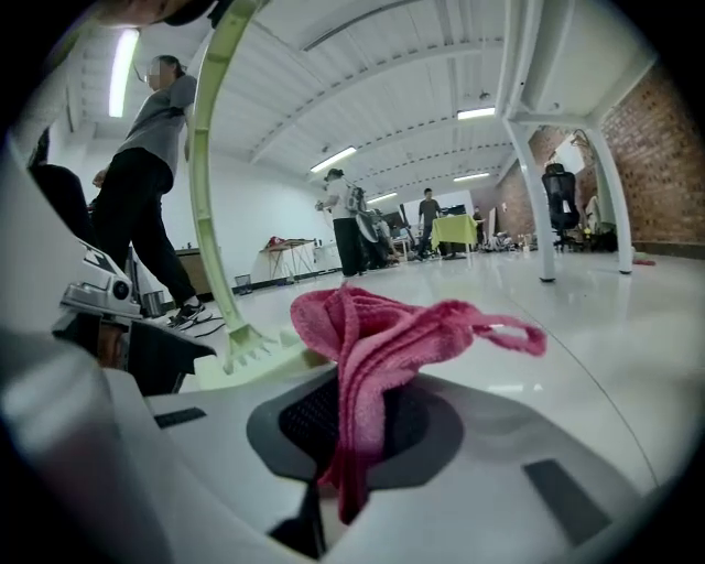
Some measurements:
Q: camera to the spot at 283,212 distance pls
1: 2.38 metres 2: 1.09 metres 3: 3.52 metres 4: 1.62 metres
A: 3
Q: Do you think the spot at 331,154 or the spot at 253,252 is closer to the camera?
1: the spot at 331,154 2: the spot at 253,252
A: 2
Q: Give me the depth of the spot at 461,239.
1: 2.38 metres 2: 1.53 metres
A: 1
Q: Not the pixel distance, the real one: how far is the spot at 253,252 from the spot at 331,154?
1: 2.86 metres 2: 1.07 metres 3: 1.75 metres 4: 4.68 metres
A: 1
